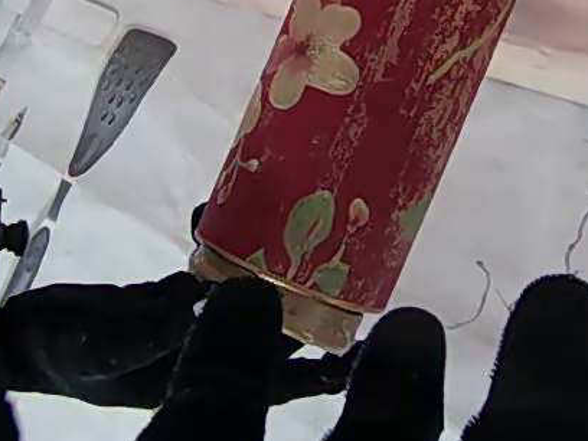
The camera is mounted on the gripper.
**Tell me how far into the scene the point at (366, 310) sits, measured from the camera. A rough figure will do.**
The distance from the camera to the point at (366, 310) is 38 cm.

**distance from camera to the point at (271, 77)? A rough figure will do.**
The point at (271, 77) lies at roughly 36 cm from the camera.

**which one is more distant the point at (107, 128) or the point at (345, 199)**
Between the point at (107, 128) and the point at (345, 199), the more distant from the lens is the point at (107, 128).

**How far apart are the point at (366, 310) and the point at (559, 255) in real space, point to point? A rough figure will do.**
The distance of the point at (366, 310) from the point at (559, 255) is about 25 cm.

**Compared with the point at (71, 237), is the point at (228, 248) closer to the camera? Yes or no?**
yes

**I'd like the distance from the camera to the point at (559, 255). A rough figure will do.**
The distance from the camera to the point at (559, 255) is 56 cm.

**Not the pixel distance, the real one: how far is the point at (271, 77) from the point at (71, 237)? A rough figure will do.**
The real-world distance between the point at (271, 77) and the point at (71, 237) is approximately 49 cm.

